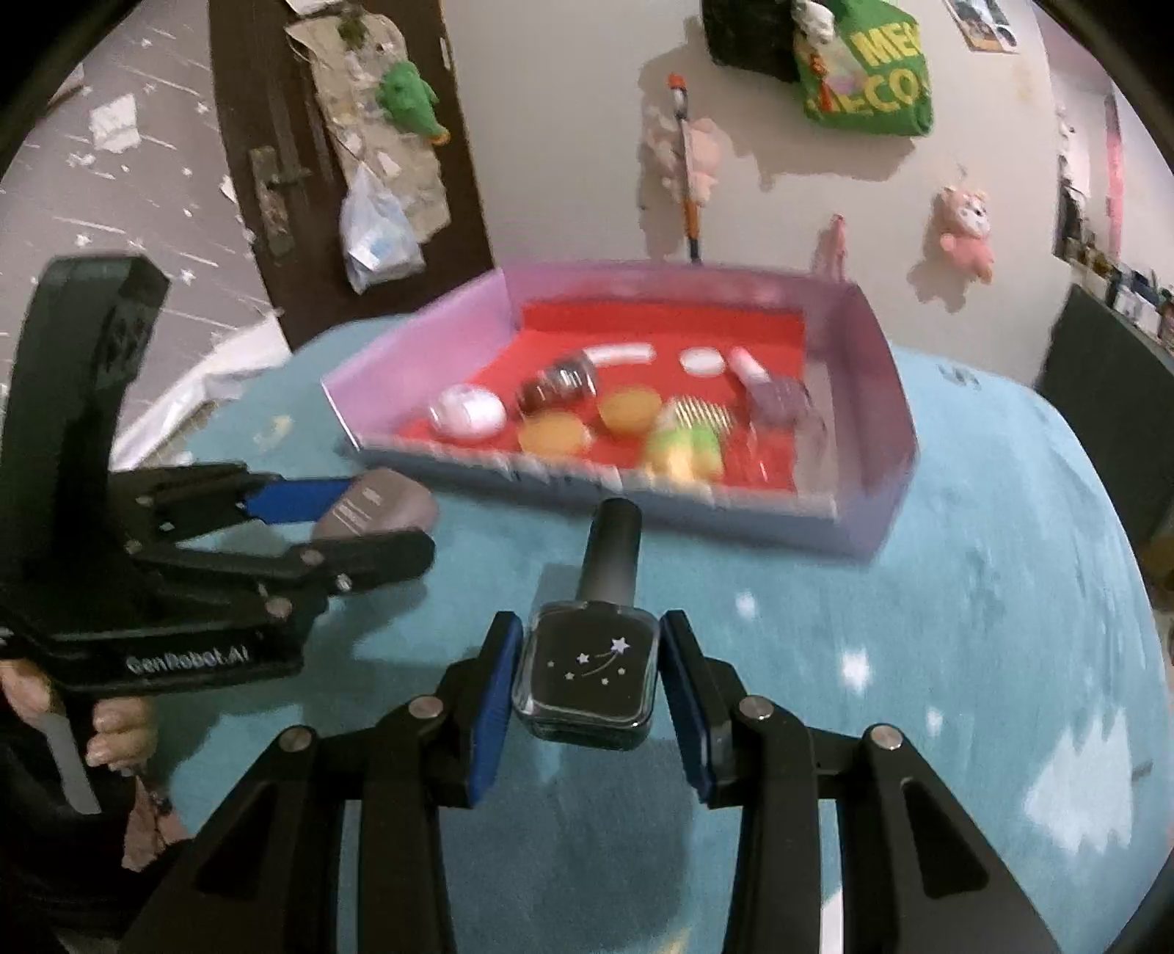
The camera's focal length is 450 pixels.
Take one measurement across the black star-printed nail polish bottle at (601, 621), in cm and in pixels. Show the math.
True span ≈ 3.1 cm
Opposite edges: (538, 613), (658, 630)
Apparent span = √((658 - 538)² + (630 - 613)²) = 121 px
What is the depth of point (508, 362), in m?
0.363
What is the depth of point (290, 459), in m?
0.321
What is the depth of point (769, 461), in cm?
23.1
